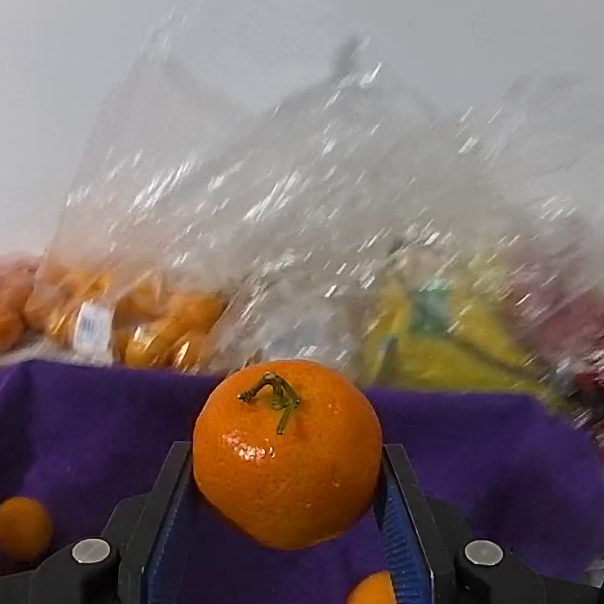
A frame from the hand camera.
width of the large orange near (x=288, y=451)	4.3 centimeters
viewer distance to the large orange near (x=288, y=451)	9.8 centimeters
